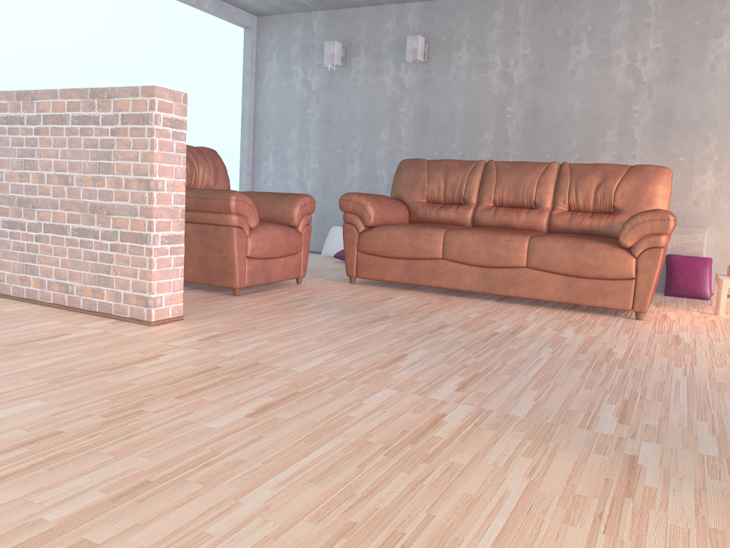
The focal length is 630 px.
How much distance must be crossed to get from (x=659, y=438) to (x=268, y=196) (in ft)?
10.4

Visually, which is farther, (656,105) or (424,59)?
(424,59)

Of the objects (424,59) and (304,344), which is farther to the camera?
(424,59)

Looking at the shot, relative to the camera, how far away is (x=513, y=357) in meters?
2.65

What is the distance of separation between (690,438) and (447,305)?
6.99 feet

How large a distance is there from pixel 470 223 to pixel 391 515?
12.0 feet

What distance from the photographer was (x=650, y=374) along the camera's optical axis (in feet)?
8.18

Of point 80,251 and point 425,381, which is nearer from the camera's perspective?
point 425,381

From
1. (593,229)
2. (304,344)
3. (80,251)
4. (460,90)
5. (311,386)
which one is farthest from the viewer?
(460,90)

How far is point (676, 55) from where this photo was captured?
16.5ft

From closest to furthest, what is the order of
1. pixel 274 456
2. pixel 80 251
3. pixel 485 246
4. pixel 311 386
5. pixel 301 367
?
pixel 274 456 < pixel 311 386 < pixel 301 367 < pixel 80 251 < pixel 485 246

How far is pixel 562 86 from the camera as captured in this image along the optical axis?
5.44 metres

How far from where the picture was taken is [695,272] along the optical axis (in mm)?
4819

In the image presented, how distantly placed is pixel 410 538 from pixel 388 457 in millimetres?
372

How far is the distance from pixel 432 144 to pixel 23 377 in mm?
4621

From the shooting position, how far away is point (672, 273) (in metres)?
4.88

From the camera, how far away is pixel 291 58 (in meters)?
6.63

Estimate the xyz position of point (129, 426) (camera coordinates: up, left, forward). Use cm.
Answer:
(-40, 62, 167)

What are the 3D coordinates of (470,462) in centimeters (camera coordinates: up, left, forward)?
(-47, -26, 156)

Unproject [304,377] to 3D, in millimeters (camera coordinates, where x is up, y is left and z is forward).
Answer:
(-360, 209, 2193)

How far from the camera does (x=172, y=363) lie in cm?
228

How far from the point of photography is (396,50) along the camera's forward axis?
240 inches

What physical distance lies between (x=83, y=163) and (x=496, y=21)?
4051mm
